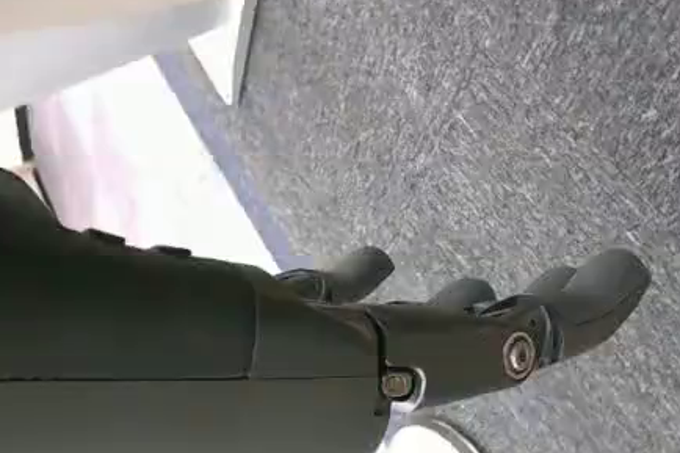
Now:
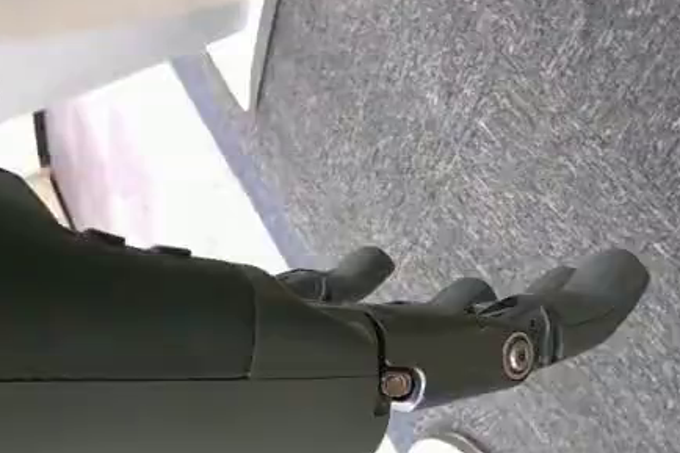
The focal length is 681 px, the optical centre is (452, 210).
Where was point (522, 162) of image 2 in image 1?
[499, 153]
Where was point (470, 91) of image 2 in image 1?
[449, 84]
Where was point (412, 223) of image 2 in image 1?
[394, 214]
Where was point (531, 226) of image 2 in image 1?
[509, 217]
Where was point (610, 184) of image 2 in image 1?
[583, 174]
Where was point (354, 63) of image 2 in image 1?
[335, 57]
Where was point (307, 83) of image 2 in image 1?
[290, 77]
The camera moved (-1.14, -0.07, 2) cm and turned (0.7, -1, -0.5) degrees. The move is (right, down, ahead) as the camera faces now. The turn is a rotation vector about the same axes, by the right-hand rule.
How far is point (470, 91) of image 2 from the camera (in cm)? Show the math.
In image 1: (449, 84)
Lens distortion: small
Corrected for the turn = (449, 84) rotated by (-0.7, 1, 0.5) degrees = (462, 93)
Disparity in x = 462 - 470 = -8 px, too small to triangulate
Depth ~ 88.1 cm
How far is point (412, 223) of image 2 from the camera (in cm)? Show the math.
In image 1: (394, 214)
Lens distortion: small
Corrected for the turn = (394, 214) rotated by (-0.7, 1, 0.5) degrees = (406, 222)
Disparity in x = 406 - 412 = -6 px, too small to triangulate
Depth ~ 106.1 cm
